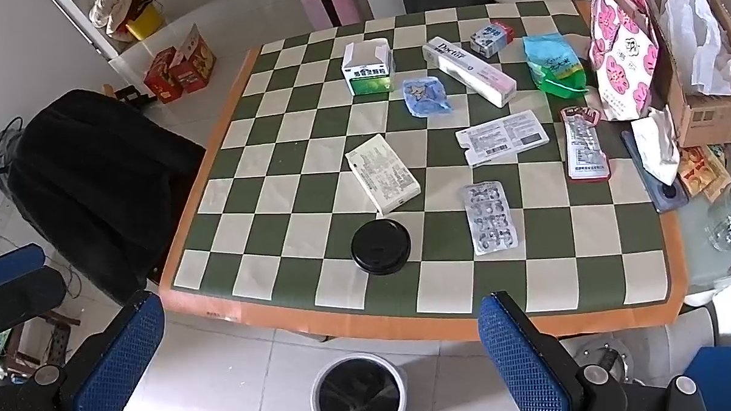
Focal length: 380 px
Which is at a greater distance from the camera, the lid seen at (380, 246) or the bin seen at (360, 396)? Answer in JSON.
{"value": "bin"}

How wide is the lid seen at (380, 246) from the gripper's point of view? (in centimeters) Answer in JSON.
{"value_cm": 9.0}

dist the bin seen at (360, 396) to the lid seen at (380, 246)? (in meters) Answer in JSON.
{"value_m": 0.746}

